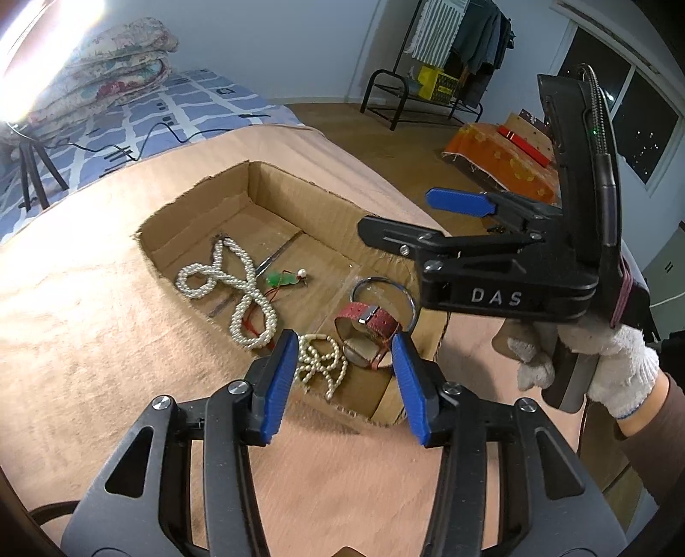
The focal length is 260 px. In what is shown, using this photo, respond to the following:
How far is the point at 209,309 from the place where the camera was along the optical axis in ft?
0.707

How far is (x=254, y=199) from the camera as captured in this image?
1.021 ft

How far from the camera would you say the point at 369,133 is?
4.733 feet

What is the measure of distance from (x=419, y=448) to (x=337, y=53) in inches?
82.98

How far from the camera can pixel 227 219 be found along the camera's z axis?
287 millimetres

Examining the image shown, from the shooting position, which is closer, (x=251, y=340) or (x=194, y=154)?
(x=251, y=340)

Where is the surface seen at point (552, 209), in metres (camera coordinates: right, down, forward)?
(0.147, -0.043, 0.140)

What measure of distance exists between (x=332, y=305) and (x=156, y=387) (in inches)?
7.21

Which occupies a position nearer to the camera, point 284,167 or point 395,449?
point 395,449

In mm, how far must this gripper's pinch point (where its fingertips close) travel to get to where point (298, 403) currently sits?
101

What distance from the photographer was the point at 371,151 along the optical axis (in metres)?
1.281

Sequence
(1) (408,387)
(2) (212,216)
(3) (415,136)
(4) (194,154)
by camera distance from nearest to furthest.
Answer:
1. (1) (408,387)
2. (2) (212,216)
3. (4) (194,154)
4. (3) (415,136)

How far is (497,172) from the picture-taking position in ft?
4.218

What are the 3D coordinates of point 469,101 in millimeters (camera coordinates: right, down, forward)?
(1157, -1566, 1872)

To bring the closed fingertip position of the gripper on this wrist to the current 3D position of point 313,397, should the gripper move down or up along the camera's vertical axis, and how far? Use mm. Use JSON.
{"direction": "down", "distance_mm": 40}

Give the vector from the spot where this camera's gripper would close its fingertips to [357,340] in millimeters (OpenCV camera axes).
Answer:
(12, 24, 90)

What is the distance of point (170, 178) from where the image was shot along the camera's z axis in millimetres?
317

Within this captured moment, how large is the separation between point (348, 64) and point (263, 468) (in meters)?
2.204

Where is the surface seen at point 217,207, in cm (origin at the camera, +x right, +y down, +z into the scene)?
(-14.4, -7.3, 27.2)

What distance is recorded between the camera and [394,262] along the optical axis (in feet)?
0.909

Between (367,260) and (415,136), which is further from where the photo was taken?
(415,136)

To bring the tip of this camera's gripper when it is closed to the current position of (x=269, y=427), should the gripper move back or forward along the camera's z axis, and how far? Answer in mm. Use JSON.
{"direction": "back", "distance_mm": 62}

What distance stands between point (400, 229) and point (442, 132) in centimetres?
227.8

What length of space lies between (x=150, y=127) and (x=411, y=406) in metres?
0.734

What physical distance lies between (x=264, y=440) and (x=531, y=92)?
10.646 feet

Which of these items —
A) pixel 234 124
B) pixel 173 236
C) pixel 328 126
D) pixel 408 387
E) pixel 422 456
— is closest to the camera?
pixel 408 387

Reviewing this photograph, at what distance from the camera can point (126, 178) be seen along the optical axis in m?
0.295
